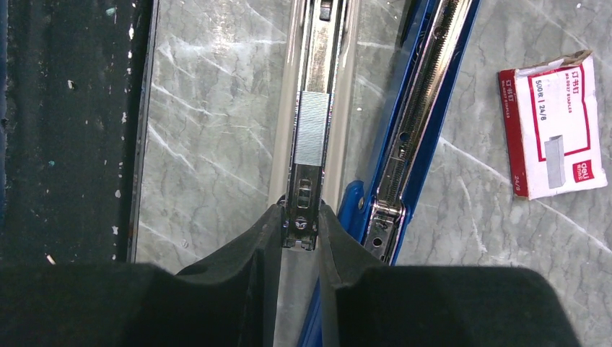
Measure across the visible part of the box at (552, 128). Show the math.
True size ≈ 6.5 cm
Endpoints: (544, 62), (561, 192)
Size in pixels = √((561 − 544)² + (192 − 62)²) = 131 px
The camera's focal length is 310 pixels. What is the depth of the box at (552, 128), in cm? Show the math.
Distance = focal length × true size / size in pixels = 310 × 6.5 / 131 = 15.4 cm
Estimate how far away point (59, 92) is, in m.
0.157
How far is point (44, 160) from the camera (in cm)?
16.3
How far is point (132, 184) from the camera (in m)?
0.167
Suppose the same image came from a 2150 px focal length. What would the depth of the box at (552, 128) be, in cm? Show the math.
Distance = focal length × true size / size in pixels = 2150 × 6.5 / 131 = 106.7 cm
